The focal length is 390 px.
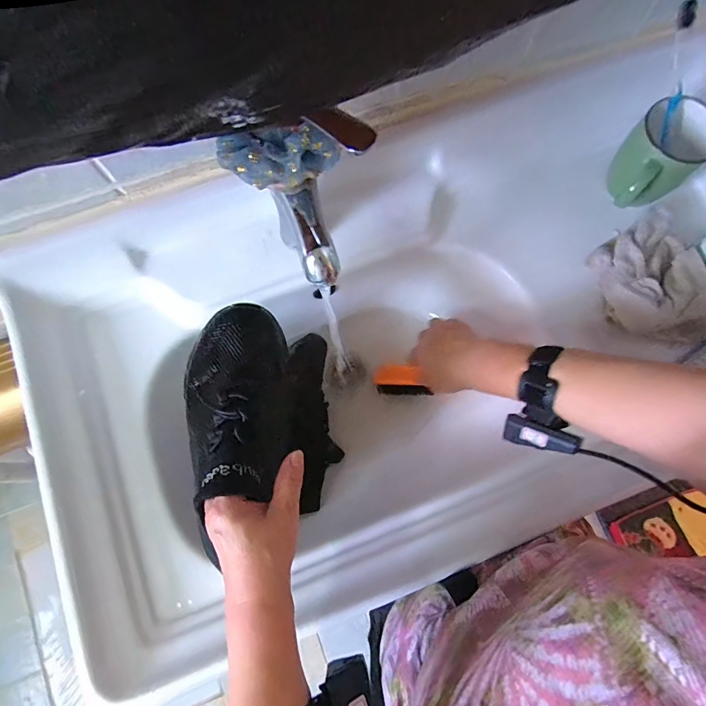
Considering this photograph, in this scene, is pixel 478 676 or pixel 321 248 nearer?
pixel 478 676

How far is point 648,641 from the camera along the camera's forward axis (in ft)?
0.512

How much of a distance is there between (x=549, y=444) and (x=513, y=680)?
23.1cm

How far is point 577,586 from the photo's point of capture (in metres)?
0.193

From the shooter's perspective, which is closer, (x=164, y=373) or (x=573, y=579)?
(x=573, y=579)

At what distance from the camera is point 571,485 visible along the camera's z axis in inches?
14.47

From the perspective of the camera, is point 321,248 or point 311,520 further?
point 311,520

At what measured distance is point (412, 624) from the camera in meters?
0.356

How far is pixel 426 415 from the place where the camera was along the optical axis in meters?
0.525

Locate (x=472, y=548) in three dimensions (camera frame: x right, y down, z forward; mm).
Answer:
(125, 205, 388)

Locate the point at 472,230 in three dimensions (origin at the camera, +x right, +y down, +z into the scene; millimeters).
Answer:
(154, -155, 513)

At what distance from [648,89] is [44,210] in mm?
648

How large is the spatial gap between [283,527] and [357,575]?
0.140m

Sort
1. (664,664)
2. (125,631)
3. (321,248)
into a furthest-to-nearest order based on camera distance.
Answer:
1. (125,631)
2. (321,248)
3. (664,664)

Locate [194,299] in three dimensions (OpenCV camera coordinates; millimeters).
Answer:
(-188, -61, 477)

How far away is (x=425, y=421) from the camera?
52.2 cm

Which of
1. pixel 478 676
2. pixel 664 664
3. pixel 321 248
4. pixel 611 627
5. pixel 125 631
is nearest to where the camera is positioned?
pixel 664 664

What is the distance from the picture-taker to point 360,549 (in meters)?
0.399

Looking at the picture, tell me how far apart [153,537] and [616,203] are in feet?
2.178

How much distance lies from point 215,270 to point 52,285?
6.60 inches

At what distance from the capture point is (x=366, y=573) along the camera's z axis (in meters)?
0.380

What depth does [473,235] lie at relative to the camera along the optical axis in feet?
1.679

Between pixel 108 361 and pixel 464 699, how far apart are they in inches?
18.17
